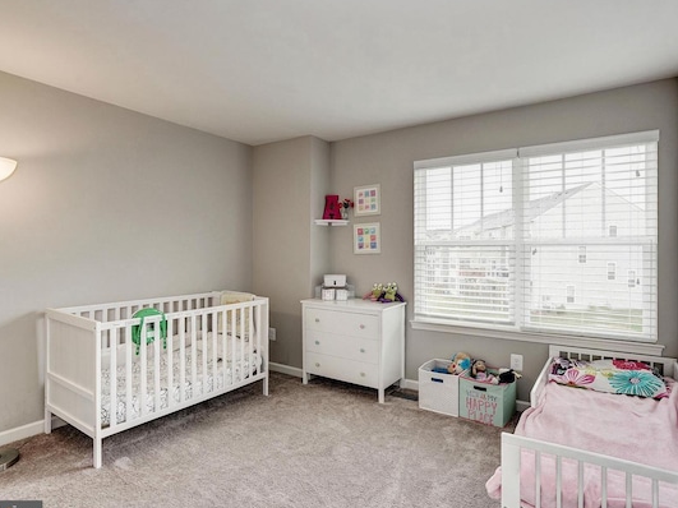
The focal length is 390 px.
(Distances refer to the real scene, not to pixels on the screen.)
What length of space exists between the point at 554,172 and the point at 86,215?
11.2ft

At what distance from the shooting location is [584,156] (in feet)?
8.67

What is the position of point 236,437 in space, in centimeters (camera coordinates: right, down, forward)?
(-66, 120, 262)

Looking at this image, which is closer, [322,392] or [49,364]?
[49,364]

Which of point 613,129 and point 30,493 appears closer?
point 30,493

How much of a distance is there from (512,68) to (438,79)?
1.47 ft

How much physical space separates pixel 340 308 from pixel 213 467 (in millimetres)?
1503

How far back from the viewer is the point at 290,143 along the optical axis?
3.93 m

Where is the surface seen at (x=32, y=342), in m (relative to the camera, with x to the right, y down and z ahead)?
(-2.01, 0.58, 2.72)

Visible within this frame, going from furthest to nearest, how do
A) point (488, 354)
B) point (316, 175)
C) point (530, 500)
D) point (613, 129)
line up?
point (316, 175) > point (488, 354) > point (613, 129) > point (530, 500)

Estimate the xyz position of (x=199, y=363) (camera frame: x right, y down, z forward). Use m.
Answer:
(-1.01, 0.80, 2.96)

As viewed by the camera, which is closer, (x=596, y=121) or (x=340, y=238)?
(x=596, y=121)

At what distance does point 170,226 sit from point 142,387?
1.49 meters

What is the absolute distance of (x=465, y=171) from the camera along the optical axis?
3.18 metres

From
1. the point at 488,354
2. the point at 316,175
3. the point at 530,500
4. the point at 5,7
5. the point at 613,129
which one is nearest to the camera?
the point at 530,500

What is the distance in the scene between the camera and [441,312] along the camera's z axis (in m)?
3.32

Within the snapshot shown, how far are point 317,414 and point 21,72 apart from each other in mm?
2977

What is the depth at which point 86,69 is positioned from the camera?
250cm

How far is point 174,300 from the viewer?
3.45 m

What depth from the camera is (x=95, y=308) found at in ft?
9.60

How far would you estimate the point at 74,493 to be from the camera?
2.04m

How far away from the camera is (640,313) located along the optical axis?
2.47 metres

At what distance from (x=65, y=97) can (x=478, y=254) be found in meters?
3.22
